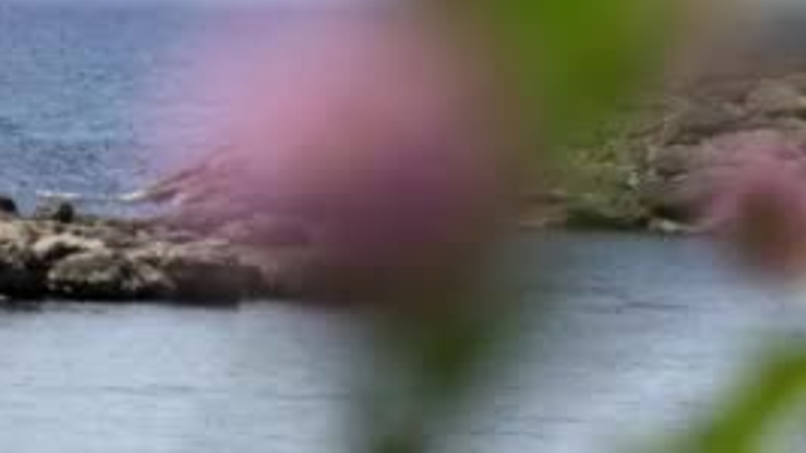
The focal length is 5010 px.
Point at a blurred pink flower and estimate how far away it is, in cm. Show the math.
Location: (366, 143)
Edges: (209, 58), (508, 221)
Size in pixels = sqrt((508 - 209)**2 + (221 - 58)**2) = 341 px
Real size ~ 5.3 cm
Distance from the camera = focal length * real size / size in pixels = 5010 * 5.3 / 341 = 77.9 cm
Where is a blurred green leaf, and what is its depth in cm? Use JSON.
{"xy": [562, 10], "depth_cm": 81.3}
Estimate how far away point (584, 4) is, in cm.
81.7
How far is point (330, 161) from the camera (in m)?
0.778
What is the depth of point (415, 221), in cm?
79.3
